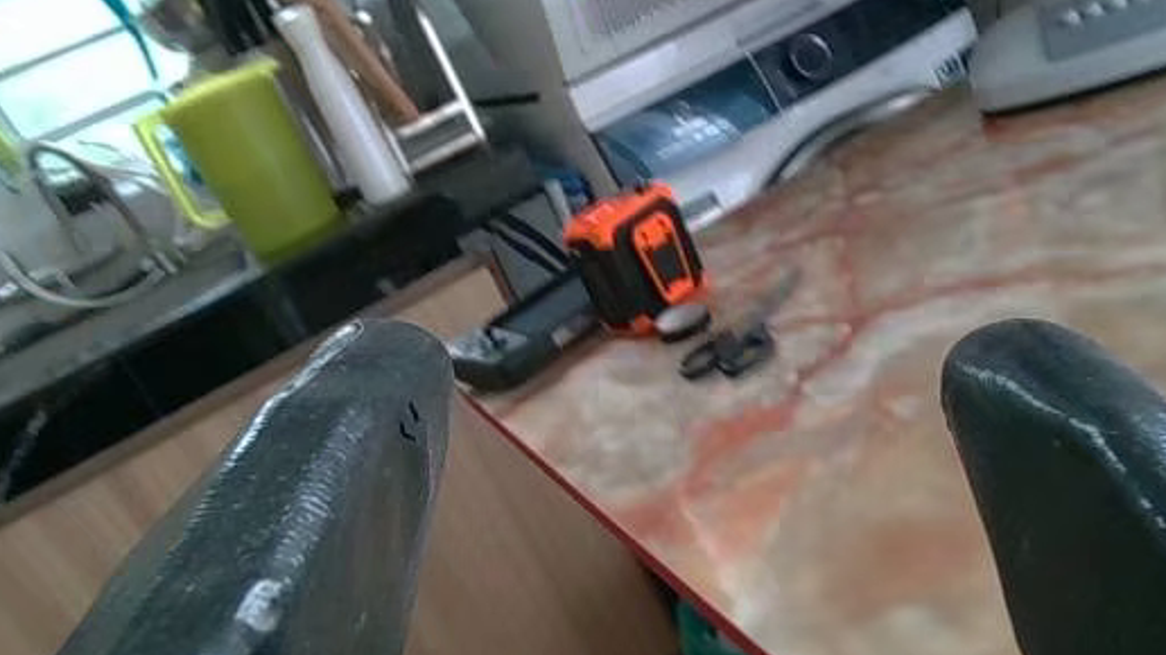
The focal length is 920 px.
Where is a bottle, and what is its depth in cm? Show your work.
Pixel: (371, 163)
Edges: (280, 10), (393, 198)
Size in the image = √((393 − 280)² + (198 − 10)²) = 219 px
True size ≈ 22.8 cm
Depth = focal length × true size ÷ size in the image = 920 × 22.8 ÷ 219 = 95.8 cm
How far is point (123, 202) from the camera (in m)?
1.241
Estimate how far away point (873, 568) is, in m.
0.362
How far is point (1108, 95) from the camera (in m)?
0.740
